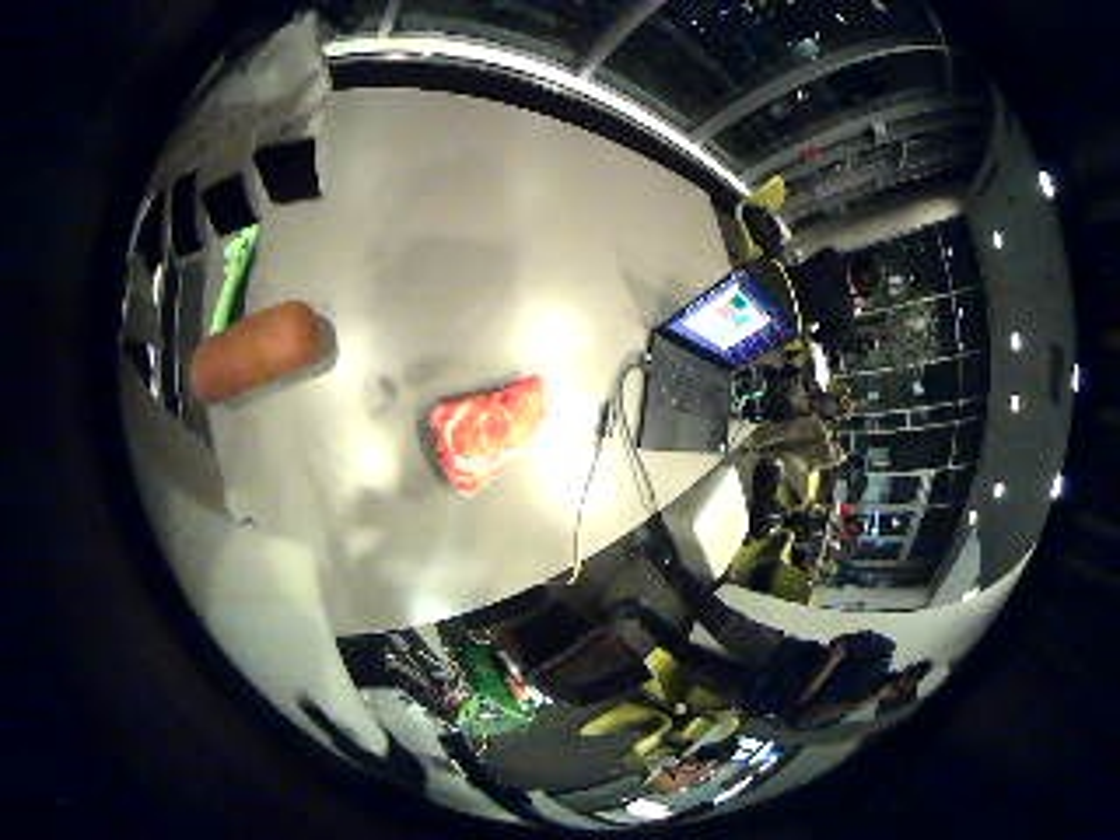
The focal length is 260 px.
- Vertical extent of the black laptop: 21.4cm
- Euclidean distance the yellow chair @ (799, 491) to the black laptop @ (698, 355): 294.9cm
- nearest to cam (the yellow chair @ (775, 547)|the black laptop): the black laptop
